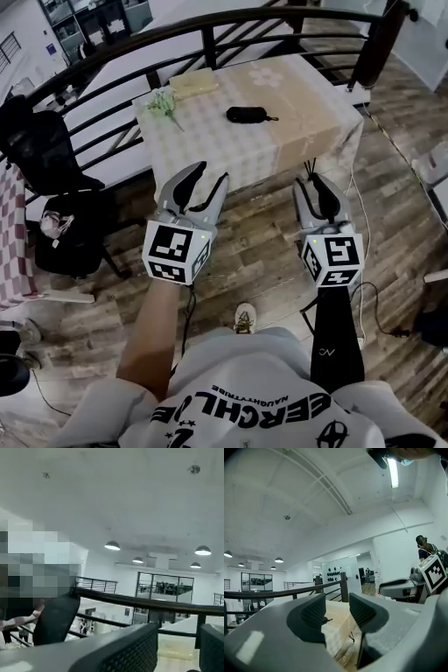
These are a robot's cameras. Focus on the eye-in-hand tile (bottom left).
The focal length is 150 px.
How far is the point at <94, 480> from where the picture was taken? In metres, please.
3.799
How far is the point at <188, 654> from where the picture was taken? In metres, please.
0.664
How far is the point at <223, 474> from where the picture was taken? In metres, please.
2.168
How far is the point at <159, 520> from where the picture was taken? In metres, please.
4.526
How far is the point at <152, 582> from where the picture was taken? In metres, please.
6.267
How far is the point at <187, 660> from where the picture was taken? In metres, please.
0.645
